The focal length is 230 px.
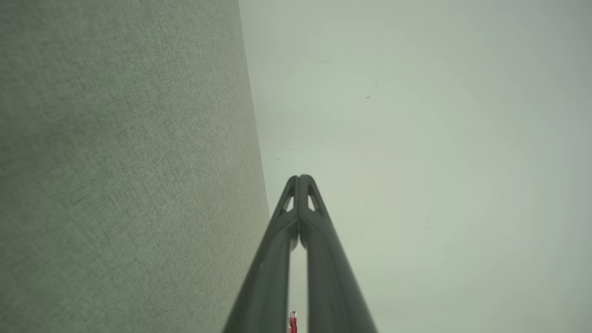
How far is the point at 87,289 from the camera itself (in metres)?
0.126

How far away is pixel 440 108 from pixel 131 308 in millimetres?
569

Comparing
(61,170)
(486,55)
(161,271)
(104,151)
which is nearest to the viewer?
(61,170)

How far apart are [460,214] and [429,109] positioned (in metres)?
0.291

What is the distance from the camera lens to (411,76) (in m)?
0.438

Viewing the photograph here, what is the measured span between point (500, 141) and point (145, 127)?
2.101ft

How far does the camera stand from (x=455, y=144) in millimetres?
485

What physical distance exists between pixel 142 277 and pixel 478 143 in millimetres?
624

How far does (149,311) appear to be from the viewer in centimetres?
17.2

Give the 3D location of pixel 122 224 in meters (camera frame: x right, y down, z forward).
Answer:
(-0.119, 0.033, 0.149)

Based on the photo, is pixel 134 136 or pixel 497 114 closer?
pixel 134 136

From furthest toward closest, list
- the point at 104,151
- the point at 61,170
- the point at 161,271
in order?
the point at 161,271 > the point at 104,151 > the point at 61,170

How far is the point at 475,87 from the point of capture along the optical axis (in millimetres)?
434

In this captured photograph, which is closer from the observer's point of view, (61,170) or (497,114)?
(61,170)

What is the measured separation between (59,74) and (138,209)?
0.308 feet

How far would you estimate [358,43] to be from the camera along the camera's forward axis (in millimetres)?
428

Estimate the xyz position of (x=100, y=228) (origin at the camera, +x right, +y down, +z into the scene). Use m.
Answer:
(-0.122, 0.032, 0.134)

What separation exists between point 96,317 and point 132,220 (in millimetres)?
63

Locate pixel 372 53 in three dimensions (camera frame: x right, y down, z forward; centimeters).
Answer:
(14.9, -24.1, 43.2)

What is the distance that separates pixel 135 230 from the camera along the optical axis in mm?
160

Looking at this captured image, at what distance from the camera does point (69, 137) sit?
4.57 inches

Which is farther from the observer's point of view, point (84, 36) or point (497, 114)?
point (497, 114)

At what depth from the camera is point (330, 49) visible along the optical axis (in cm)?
43.6
